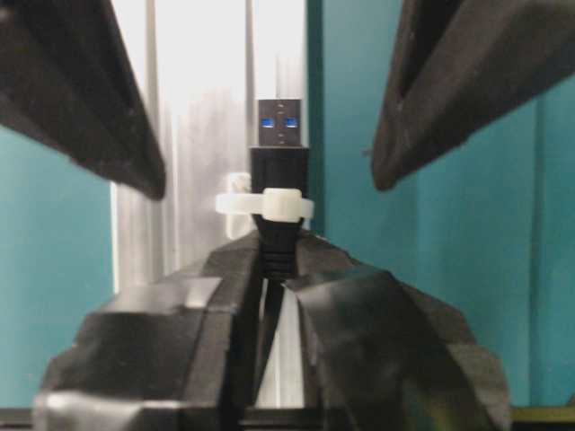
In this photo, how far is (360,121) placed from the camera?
213mm

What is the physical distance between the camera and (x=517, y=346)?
224 millimetres

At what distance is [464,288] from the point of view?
0.221 metres

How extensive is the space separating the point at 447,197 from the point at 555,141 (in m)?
0.047

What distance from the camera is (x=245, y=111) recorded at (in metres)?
0.201

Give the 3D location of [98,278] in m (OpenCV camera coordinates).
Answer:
(-0.066, 0.019, 0.207)

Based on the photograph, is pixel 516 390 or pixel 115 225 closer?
pixel 115 225

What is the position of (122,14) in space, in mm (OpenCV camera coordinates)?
(-54, -70, 195)

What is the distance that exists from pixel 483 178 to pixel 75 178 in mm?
148

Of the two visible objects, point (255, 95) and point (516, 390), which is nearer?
point (255, 95)

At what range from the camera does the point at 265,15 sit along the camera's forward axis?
7.86 inches

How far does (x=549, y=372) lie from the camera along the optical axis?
0.227 meters

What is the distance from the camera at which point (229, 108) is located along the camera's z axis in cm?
20.0

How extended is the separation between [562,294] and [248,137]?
0.444 feet

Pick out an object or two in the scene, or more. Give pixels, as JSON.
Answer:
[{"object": "usb cable", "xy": [280, 180]}]

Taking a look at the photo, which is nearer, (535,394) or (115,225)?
(115,225)

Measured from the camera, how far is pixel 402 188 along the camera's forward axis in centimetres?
21.6
